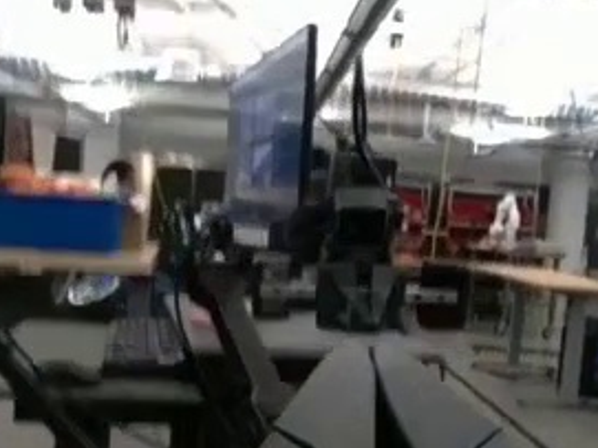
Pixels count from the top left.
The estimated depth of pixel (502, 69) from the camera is 480.5 centimeters.
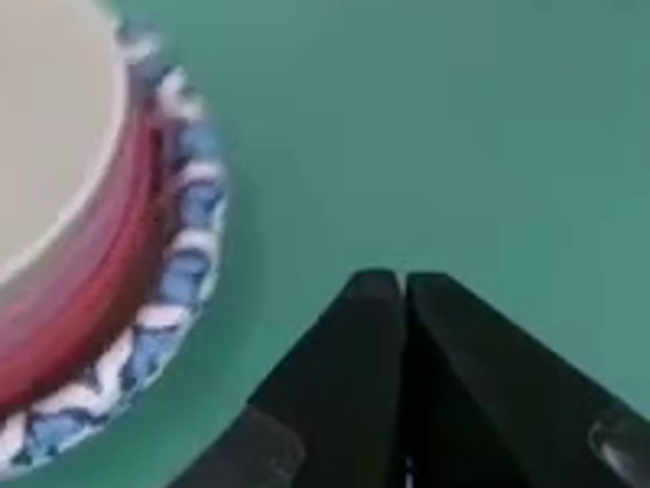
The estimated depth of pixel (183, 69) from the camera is 44.5 centimeters.
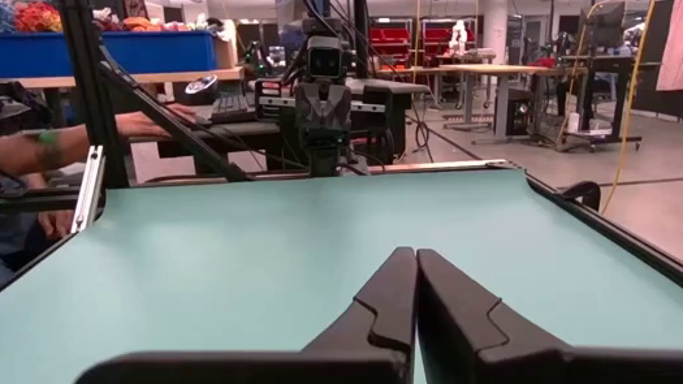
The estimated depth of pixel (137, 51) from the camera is 244.8 centimeters.
